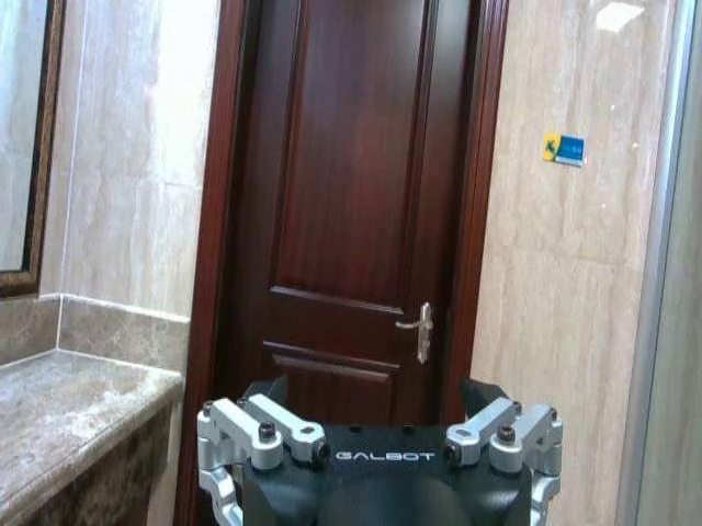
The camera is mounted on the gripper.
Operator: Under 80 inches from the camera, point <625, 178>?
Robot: yes
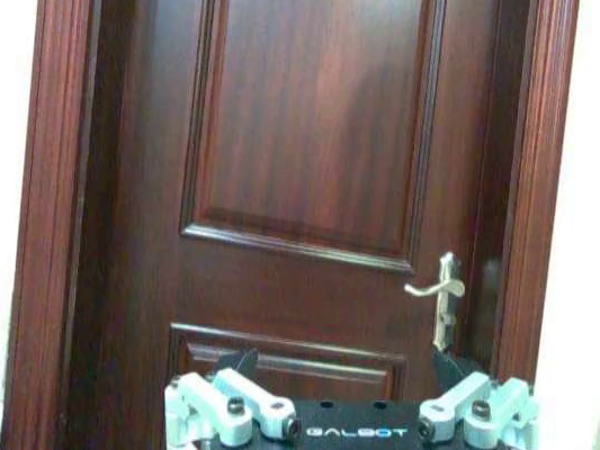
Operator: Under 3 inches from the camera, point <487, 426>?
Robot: no
